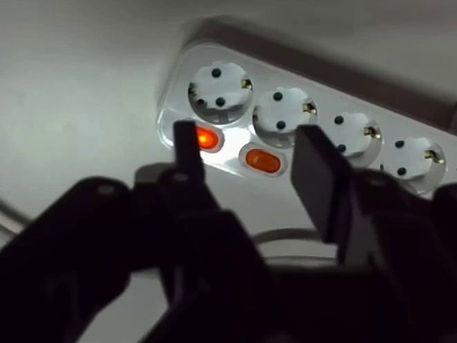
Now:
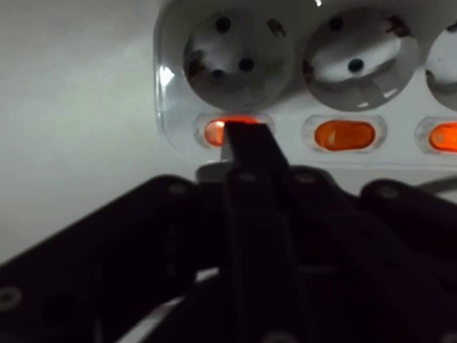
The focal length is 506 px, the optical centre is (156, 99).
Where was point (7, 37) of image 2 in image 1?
[79, 33]
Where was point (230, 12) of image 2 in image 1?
[222, 67]
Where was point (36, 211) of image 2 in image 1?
[38, 158]
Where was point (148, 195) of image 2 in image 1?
on the gripper
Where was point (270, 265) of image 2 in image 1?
on the gripper
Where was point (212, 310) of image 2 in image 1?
on the gripper
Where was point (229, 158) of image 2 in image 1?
on the gripper
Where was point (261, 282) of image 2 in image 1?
on the gripper
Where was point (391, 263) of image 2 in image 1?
on the gripper
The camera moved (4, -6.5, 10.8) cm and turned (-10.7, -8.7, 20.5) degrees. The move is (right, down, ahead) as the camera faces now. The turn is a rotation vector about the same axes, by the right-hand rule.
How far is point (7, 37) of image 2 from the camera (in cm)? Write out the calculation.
In image 1: (79, 33)
Lens distortion: small
Corrected for the turn = (79, 33) rotated by (10.7, 8.7, -20.5) degrees = (118, -44)
Shift in x = 118 - 7 = 111 px
Pixels from centre = 118 - 156 = -38 px
Depth = (focal length * move right - pixels from centre * move ahead) / shift = (506 * 4 - (-38) * 10.8) / 111 = (2024 - (-410.4)) / 111 = 2434.4 / 111 = 21.9 cm
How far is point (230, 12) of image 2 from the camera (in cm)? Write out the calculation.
In image 1: (222, 67)
Lens distortion: small
Corrected for the turn = (222, 67) rotated by (10.7, 8.7, -20.5) degrees = (270, -68)
Shift in y = -68 - 12 = -80 px
Pixels from centre = -68 - 99 = -167 px
Depth = (focal length * move down - pixels from centre * move ahead) / shift = (506 * (-6.5) - (-167) * 10.8) / (-80) = (-3289 - (-1803.6)) / (-80) = -1485.4 / (-80) = 18.6 cm
